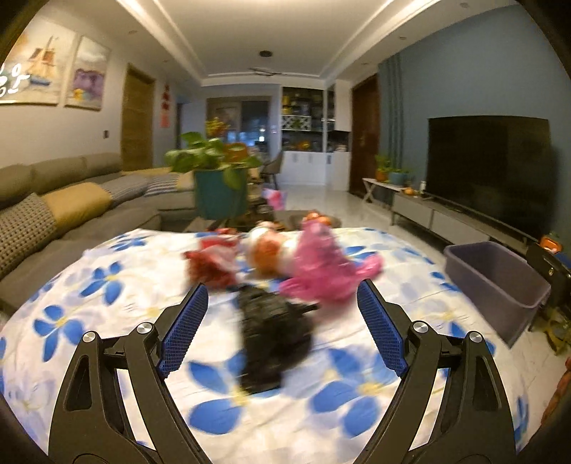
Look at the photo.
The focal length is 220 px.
Q: The point at (256, 111) — depth? Use a full sentence.
A: Seen from the camera, the point at (256, 111) lies at a depth of 4.56 m.
Q: Looking at this photo, would you say the point at (182, 126) is nearer to the camera than the point at (451, 134)? Reply YES or NO.
A: NO
Q: Of the two, the point at (296, 55) and the point at (330, 71), which one is farther back? Use a full sentence.
A: Out of the point at (296, 55) and the point at (330, 71), the one further from the camera is the point at (330, 71).
Q: distance from camera to the point at (125, 298)? Use a full sentence.
A: The range from the camera to the point at (125, 298) is 0.22 m.
Q: distance from camera to the point at (408, 285)? Use a full sentence.
A: The picture puts the point at (408, 285) at a depth of 0.26 m.
Q: how far apart the point at (125, 298) and the point at (451, 134)
Use a full sentence.
A: Taking depth into account, the point at (125, 298) and the point at (451, 134) are 2.38 m apart.
